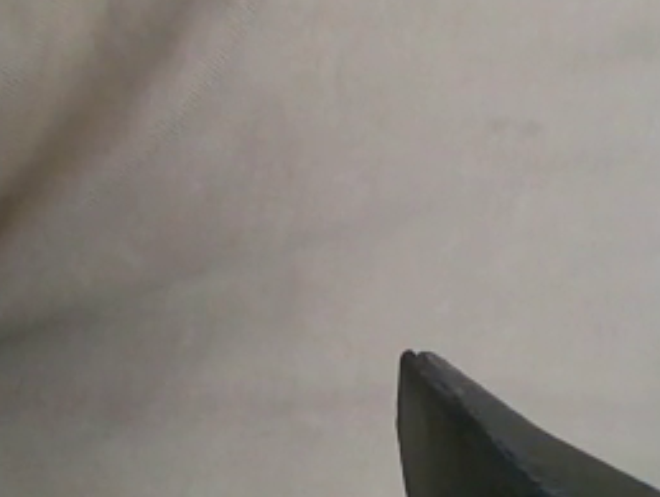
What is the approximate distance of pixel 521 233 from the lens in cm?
24.6

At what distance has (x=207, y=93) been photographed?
17.4cm

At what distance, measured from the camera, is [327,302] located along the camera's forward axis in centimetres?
20.7

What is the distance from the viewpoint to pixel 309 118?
19.2 cm

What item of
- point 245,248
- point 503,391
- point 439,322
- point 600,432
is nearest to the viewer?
point 245,248

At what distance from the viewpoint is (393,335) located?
0.222 meters

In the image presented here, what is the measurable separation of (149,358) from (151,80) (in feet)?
0.163

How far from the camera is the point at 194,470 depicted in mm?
189

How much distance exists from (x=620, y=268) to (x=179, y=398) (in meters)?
0.144

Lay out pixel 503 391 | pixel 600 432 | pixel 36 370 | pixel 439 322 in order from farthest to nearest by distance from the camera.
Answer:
pixel 600 432 → pixel 503 391 → pixel 439 322 → pixel 36 370

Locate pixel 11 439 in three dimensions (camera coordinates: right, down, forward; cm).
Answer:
(-5.4, 3.2, 16.4)

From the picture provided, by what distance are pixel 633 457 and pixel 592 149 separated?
98 millimetres

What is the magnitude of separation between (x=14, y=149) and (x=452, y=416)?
79mm

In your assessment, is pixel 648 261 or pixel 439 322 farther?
pixel 648 261

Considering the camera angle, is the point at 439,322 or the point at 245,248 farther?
the point at 439,322

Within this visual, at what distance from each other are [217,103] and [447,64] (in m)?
0.063

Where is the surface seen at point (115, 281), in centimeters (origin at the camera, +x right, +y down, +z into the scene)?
(-3.7, 0.6, 16.8)

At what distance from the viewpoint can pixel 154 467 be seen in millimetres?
183

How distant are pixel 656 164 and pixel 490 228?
68 millimetres

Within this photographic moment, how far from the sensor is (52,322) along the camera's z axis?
162mm

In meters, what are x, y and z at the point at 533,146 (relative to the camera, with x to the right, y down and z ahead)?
(0.048, -0.024, 0.242)

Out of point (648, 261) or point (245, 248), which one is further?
point (648, 261)

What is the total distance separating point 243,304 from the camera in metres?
0.191
